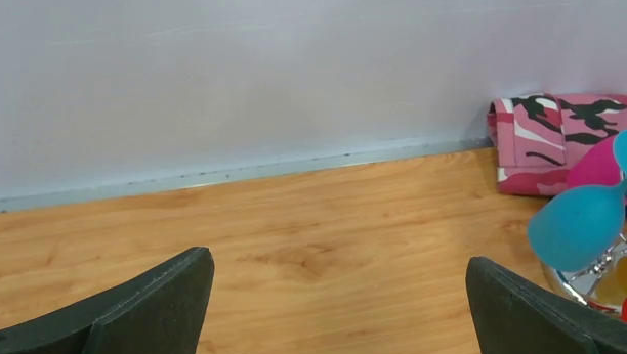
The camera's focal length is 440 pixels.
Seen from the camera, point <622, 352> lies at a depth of 6.5 cm.
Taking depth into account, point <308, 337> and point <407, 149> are 35.0 cm apart.
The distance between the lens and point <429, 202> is 66.0 cm.
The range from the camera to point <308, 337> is 53.5 cm.
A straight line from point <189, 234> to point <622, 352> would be 59.8 cm long.
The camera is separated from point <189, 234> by 61.8 cm.
